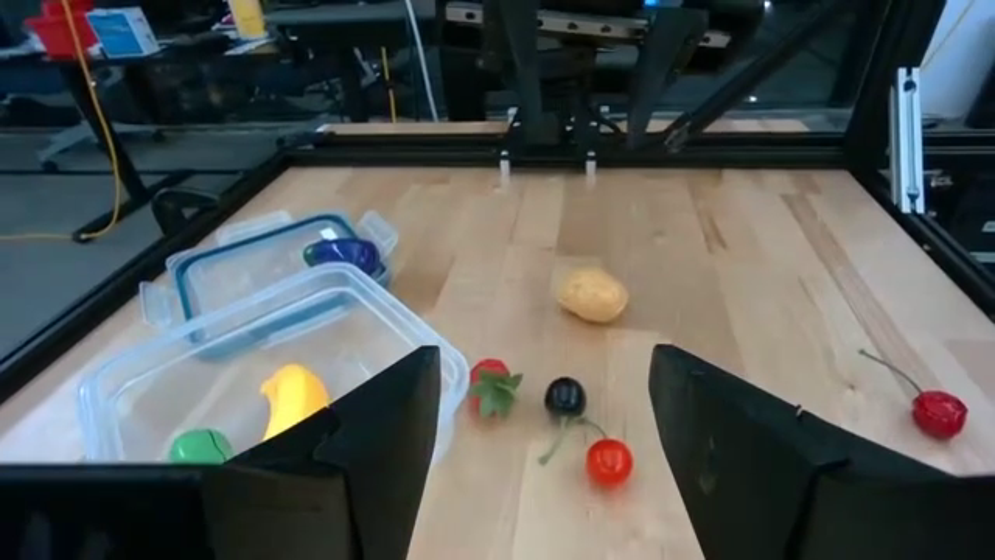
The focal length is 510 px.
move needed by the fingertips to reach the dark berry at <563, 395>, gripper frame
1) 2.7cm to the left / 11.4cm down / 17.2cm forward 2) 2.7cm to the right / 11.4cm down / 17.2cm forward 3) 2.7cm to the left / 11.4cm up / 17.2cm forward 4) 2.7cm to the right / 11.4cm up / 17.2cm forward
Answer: 2) 2.7cm to the right / 11.4cm down / 17.2cm forward
